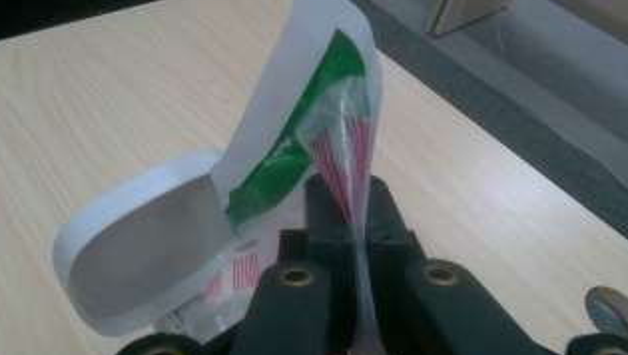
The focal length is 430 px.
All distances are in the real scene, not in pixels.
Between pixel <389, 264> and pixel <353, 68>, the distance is 45 millimetres.
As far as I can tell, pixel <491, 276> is 347 millimetres from the camera.
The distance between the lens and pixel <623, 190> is 1311 millimetres.
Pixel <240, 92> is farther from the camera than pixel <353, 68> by 328 millimetres.
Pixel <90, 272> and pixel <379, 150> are 311 millimetres apart.
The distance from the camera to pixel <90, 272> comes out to 136 millimetres.
